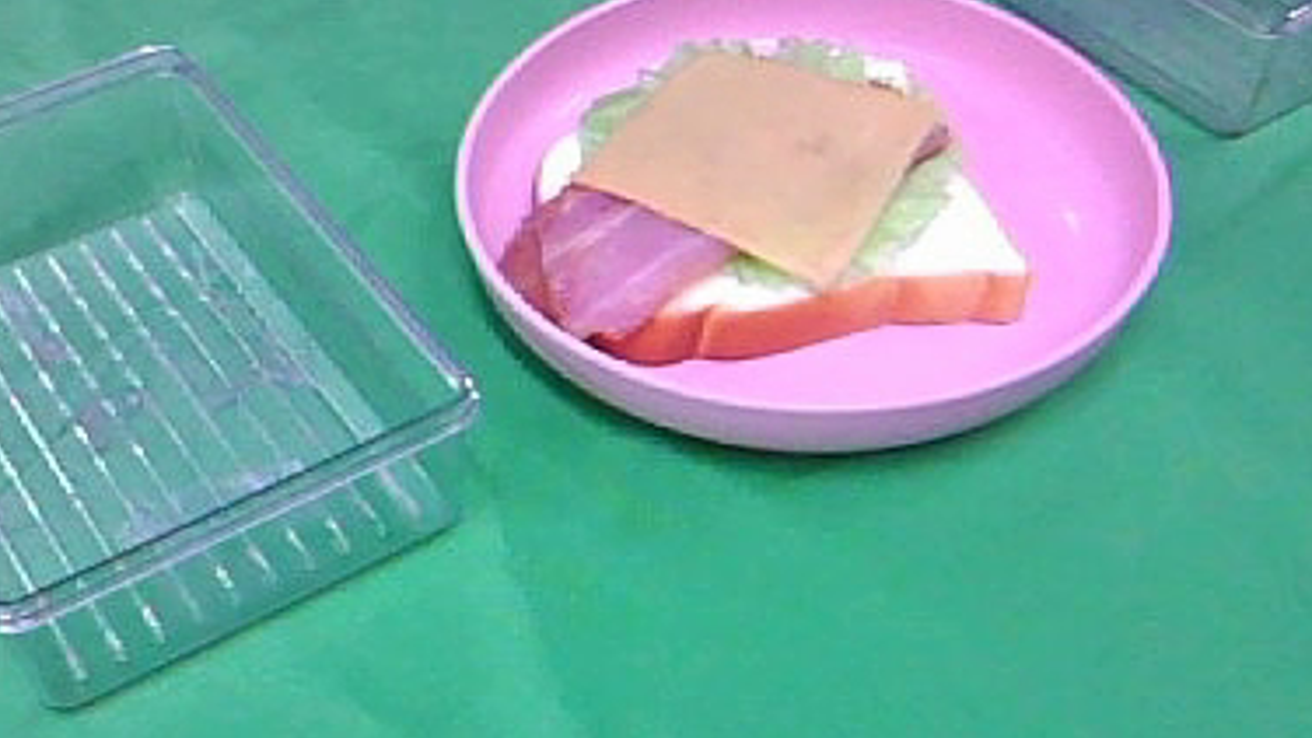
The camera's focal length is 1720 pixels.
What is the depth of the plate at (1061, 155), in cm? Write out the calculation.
Real span ≈ 20.8 cm
Edges: (460, 209), (1170, 209)
Apparent span = 1170 - 460 = 710 px
Distance = focal length · real span / apparent span = 1720 · 20.8 / 710 = 50.4 cm
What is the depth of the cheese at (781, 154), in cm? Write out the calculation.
Real span ≈ 8.3 cm
Edges: (649, 96), (886, 200)
Apparent span = √((886 - 649)² + (200 - 96)²) = 259 px
Distance = focal length · real span / apparent span = 1720 · 8.3 / 259 = 55.1 cm
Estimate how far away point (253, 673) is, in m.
0.443
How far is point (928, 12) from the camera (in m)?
0.573
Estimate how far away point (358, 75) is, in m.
0.610
